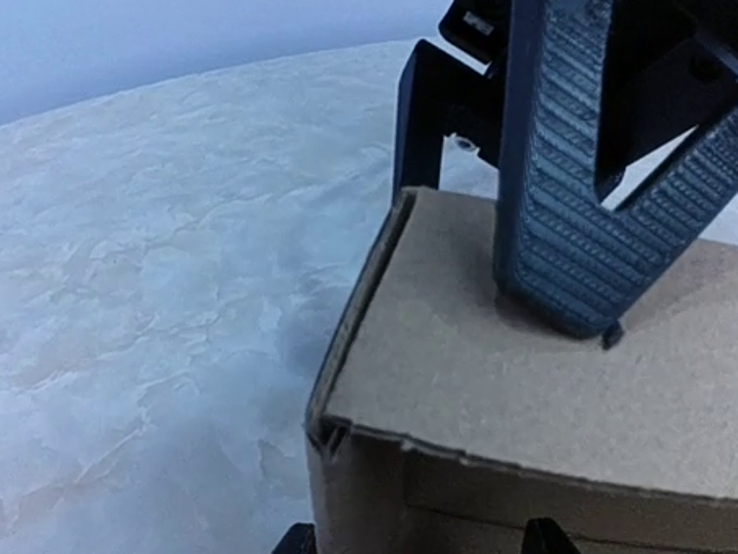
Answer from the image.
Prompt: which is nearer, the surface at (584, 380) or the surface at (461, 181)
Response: surface at (584, 380)

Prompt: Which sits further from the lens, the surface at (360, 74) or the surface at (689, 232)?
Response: surface at (360, 74)

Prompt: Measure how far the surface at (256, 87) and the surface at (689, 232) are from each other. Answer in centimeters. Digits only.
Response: 38.1

